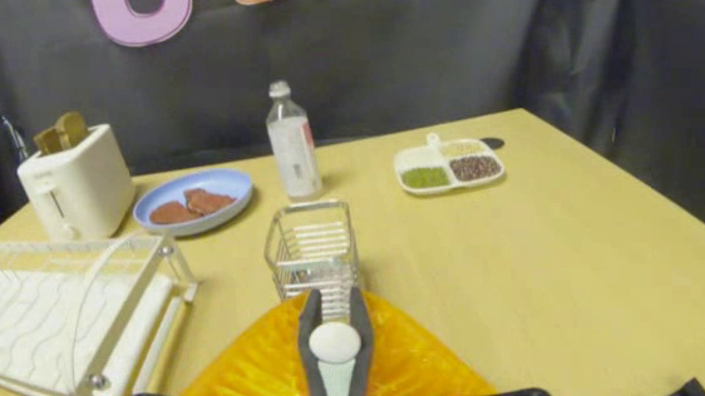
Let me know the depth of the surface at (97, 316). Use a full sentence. The surface at (97, 316) is at a depth of 15.9 inches.
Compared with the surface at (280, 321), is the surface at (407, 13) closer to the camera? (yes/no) No.
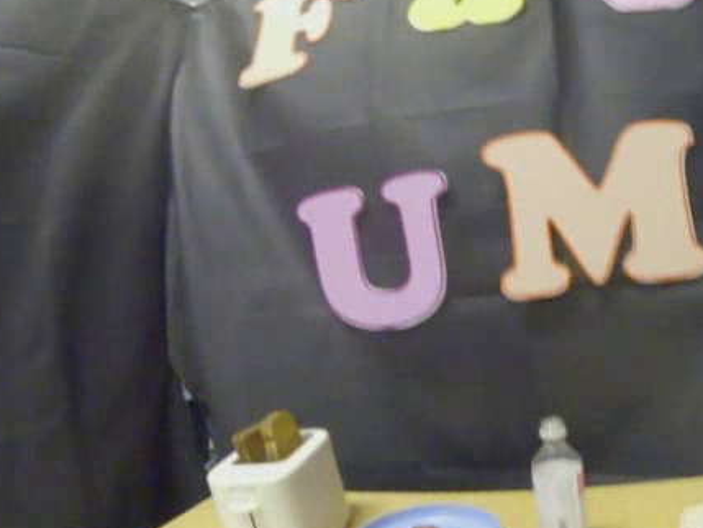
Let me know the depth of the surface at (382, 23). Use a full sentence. The surface at (382, 23) is at a depth of 41.8 inches.
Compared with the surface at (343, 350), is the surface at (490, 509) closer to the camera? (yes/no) Yes.
